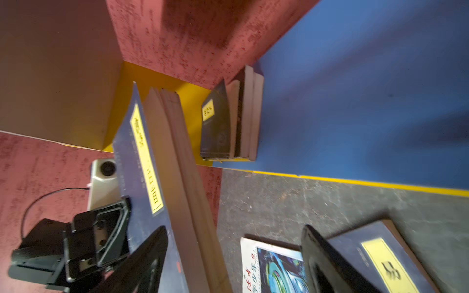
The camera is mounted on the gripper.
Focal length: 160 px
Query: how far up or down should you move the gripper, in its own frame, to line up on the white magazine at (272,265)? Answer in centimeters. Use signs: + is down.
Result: 31.2
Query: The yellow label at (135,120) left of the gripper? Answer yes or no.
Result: yes
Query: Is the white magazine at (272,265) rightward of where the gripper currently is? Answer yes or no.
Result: yes
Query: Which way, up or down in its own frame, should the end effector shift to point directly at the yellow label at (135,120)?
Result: up
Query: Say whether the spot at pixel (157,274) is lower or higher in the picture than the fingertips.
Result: lower
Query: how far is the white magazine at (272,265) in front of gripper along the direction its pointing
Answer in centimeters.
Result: 15.4
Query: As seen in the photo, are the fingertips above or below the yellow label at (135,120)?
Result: below
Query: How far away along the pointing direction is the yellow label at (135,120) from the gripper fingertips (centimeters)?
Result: 9.0
